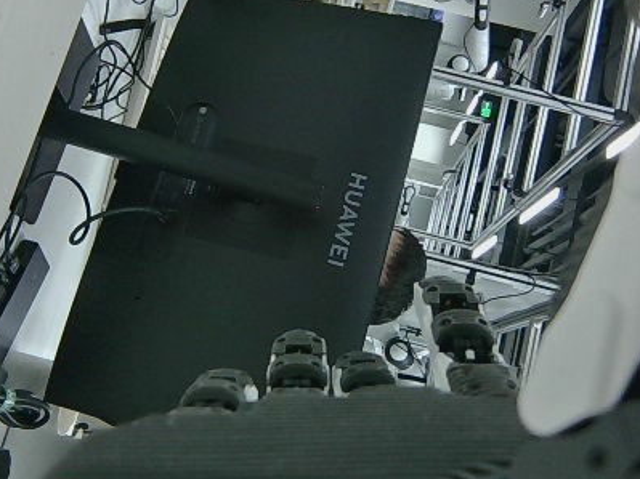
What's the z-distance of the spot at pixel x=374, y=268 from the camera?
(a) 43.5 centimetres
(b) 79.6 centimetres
b
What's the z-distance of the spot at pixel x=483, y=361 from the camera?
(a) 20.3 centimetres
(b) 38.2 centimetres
a
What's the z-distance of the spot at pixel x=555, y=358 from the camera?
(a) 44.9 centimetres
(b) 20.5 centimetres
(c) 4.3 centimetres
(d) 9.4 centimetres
d
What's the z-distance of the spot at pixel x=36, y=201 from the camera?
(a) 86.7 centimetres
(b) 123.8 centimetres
a
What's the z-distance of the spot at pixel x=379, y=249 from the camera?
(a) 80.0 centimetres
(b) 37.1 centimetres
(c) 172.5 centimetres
a
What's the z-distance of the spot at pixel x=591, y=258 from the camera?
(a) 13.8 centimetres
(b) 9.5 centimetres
b
